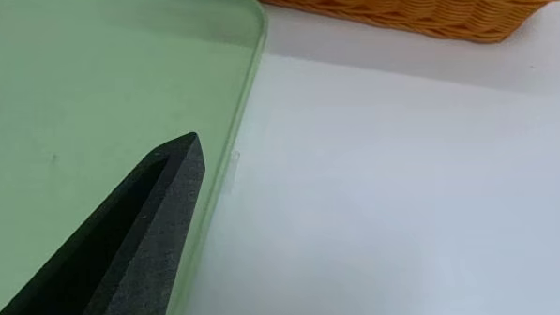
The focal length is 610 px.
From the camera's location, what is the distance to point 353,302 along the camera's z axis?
1.127 ft

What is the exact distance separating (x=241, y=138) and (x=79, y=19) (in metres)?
0.155

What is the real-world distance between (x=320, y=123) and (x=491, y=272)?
148 millimetres

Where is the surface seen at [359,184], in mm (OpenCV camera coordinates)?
(51, 17, 384)

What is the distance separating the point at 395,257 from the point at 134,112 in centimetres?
19.4

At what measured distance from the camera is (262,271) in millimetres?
358

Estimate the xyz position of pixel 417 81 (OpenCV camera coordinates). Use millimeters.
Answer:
(98, -54, 424)

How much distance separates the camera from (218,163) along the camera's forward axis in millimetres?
395

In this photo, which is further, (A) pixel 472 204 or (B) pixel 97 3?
(B) pixel 97 3

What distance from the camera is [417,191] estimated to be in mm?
378

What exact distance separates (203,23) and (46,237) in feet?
0.598

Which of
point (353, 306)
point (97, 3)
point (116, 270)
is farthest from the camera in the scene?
point (97, 3)

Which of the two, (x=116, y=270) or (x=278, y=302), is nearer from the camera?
(x=116, y=270)

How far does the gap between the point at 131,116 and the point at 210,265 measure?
0.388ft

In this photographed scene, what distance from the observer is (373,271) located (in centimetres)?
35.3

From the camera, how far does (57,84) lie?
433 mm

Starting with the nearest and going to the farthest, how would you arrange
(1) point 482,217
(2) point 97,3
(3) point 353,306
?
(3) point 353,306
(1) point 482,217
(2) point 97,3

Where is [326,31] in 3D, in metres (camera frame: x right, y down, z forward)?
(0.036, -0.093, 0.452)

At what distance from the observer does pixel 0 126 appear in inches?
16.46

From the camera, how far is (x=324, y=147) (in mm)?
399

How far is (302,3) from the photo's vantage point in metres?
0.452

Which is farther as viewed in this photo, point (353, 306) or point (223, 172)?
point (223, 172)

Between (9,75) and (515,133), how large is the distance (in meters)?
0.341
